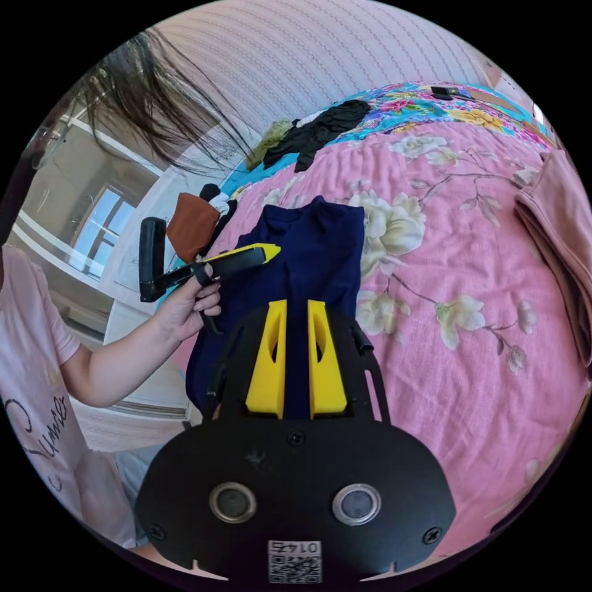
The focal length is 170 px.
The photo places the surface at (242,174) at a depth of 35.8 inches.
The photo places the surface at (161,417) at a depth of 39.5 inches.
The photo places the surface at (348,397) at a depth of 2.4 inches.
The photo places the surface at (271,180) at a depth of 19.8 inches.
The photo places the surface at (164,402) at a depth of 42.2 inches.
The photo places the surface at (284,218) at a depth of 13.0 inches.
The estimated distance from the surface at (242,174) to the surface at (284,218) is 37.3 inches.
